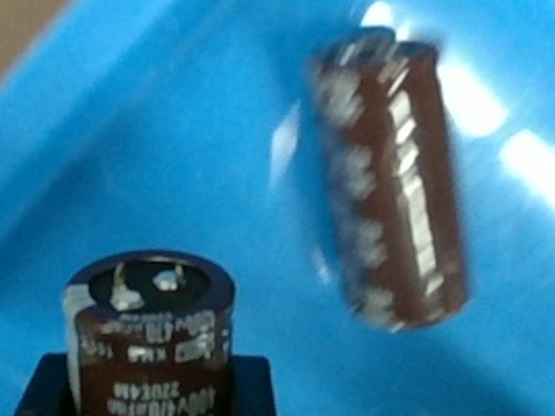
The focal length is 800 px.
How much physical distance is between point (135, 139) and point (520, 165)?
0.095 metres

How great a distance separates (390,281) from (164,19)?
0.074m

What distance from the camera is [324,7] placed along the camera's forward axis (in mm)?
182

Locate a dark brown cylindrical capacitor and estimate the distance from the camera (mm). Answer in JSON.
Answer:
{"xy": [149, 388], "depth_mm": 133}

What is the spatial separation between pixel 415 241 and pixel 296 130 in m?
0.040

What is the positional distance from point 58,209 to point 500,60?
0.111 m

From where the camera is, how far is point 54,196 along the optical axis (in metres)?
0.187

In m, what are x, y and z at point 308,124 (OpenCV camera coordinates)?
(0.007, -0.020, 0.191)

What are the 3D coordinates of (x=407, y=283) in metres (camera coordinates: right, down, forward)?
(0.027, 0.016, 0.177)

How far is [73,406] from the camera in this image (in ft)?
0.496

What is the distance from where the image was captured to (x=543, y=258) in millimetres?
213

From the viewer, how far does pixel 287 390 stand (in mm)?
217

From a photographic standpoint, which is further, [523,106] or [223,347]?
[523,106]

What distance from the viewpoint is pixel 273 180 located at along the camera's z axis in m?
0.195

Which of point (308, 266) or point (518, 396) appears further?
point (518, 396)

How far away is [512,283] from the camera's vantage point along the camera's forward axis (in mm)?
215

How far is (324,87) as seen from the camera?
0.165m

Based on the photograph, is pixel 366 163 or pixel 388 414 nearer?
pixel 366 163
